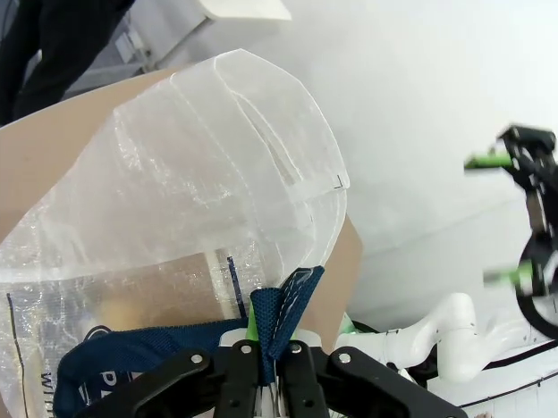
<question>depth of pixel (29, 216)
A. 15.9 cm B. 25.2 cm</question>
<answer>B</answer>
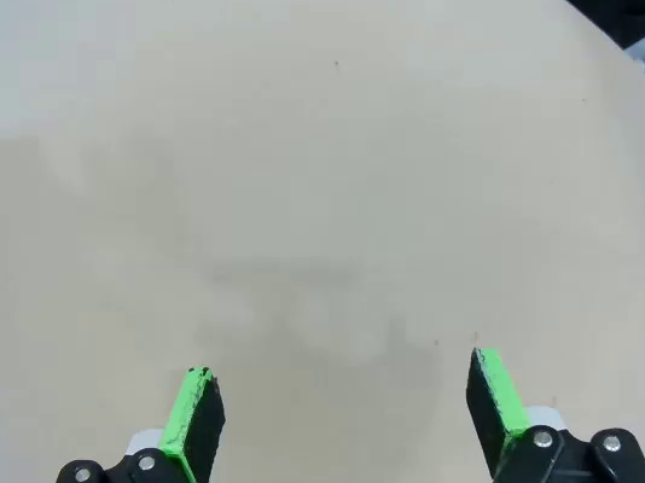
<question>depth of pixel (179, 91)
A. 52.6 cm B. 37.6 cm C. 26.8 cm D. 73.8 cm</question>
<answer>C</answer>
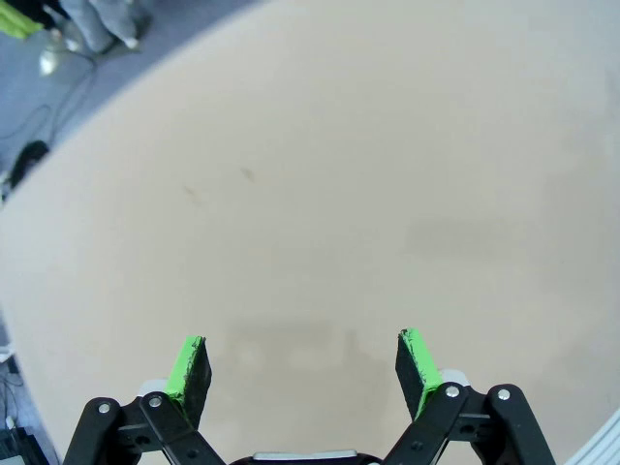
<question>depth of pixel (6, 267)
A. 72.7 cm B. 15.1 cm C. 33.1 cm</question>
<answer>C</answer>
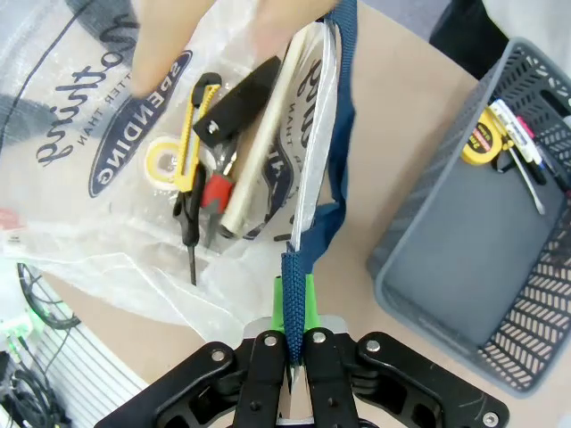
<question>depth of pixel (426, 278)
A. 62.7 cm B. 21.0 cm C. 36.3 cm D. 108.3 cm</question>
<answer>C</answer>
